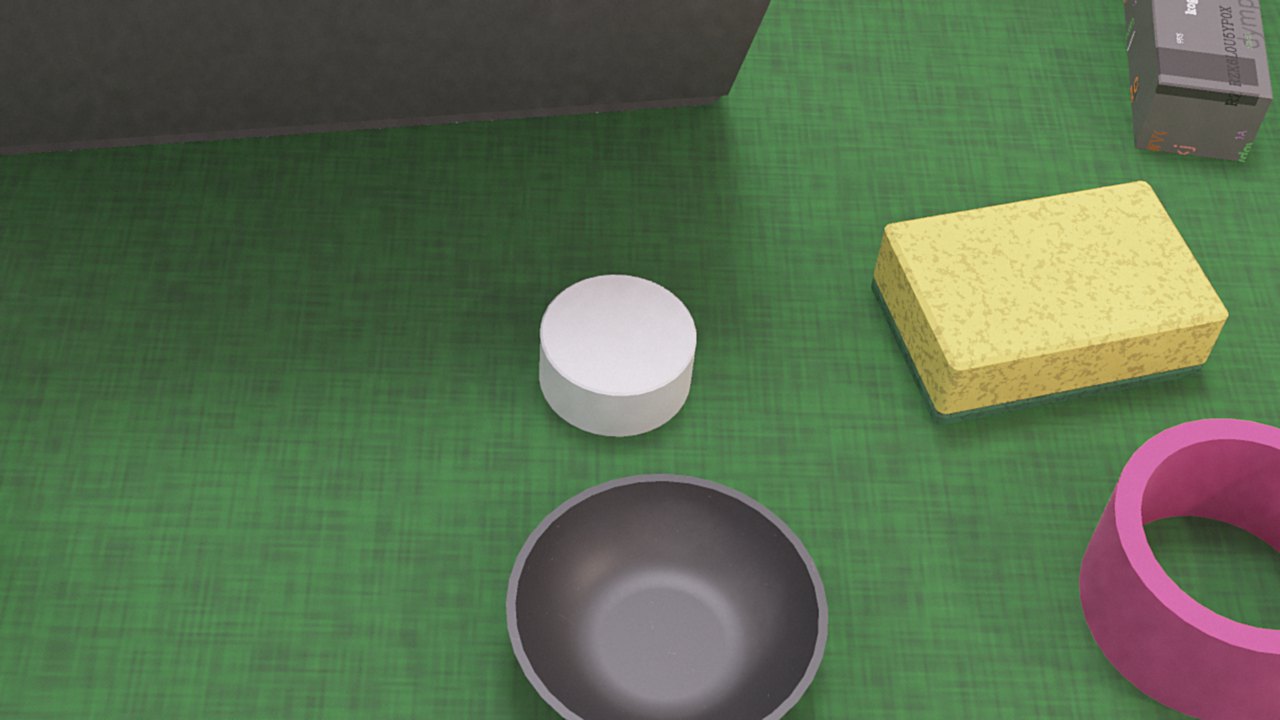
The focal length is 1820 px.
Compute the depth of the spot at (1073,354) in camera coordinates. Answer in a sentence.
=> It's roughly 67.1 centimetres from the lens.
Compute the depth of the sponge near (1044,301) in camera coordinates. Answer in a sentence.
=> It's roughly 67.9 centimetres from the lens.
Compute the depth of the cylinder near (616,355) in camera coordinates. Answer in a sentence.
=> It's roughly 66.3 centimetres from the lens.
